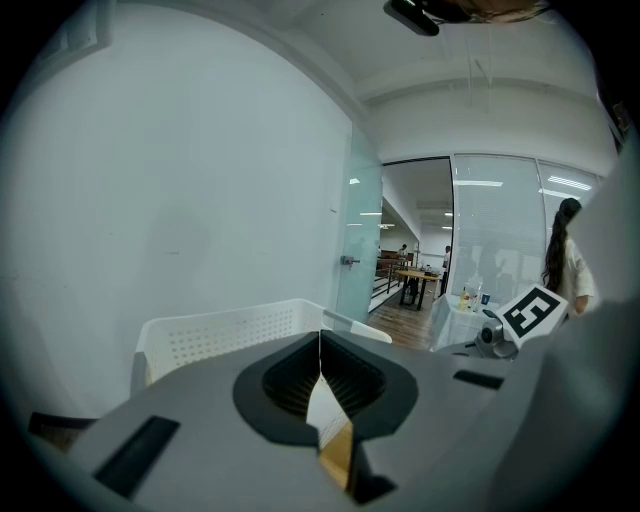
Operator: Is distance camera to the basket @ (230, 325) smaller than 20 in?
Options: Yes | No
Robot: Yes
Operator: Compute the depth of the surface at (454, 232) in camera coordinates.
Options: 50 in | 23 in | 109 in
Robot: 50 in
Operator: depth from camera for the surface at (391, 303)
Options: 122 in | 241 in | 62 in
Robot: 122 in
Operator: From the camera, how far is the surface at (294, 281)?
Options: 75 in | 39 in
Robot: 39 in
